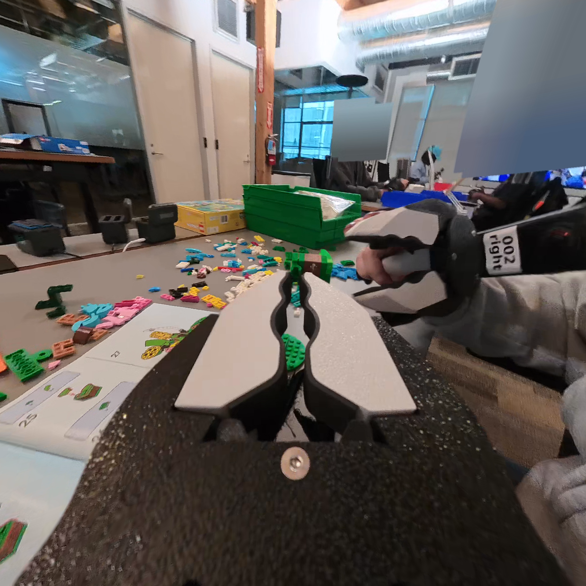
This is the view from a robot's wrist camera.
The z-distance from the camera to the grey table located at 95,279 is 40 centimetres.
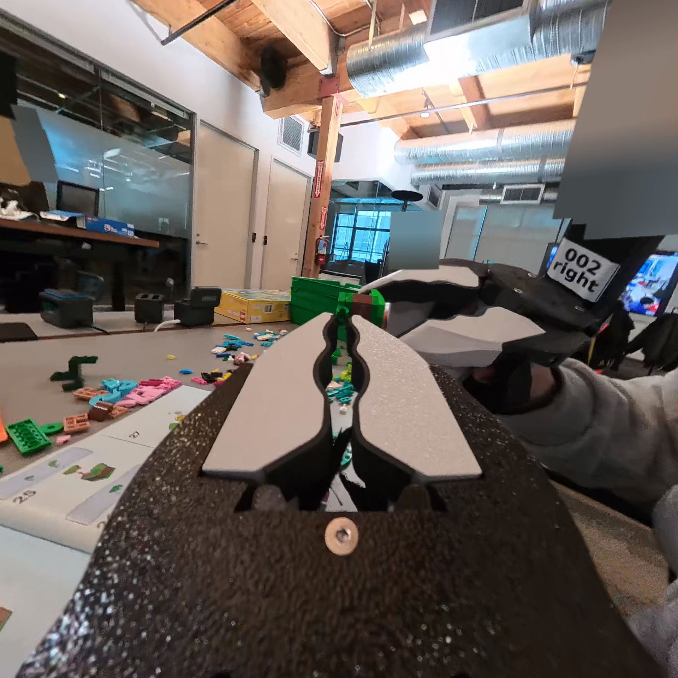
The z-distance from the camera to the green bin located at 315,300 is 74 centimetres.
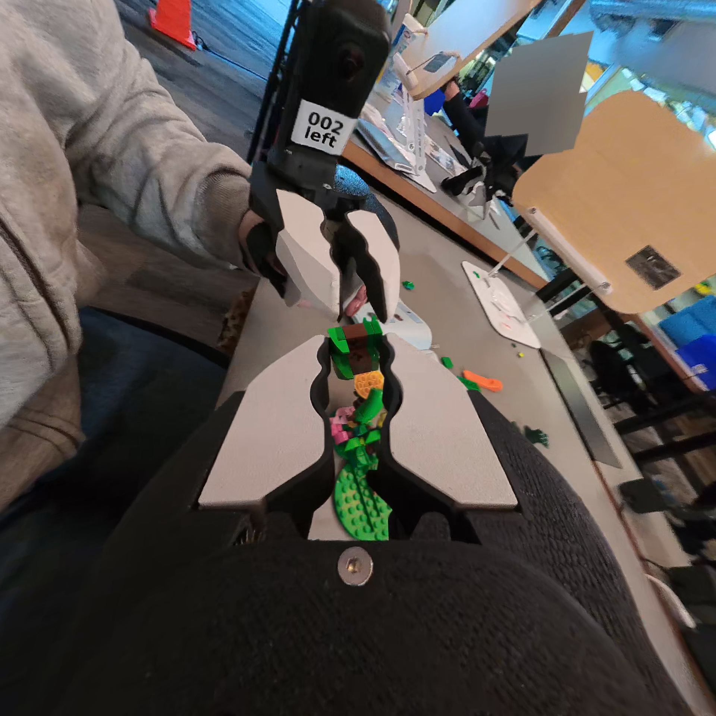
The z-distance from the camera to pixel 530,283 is 92 centimetres.
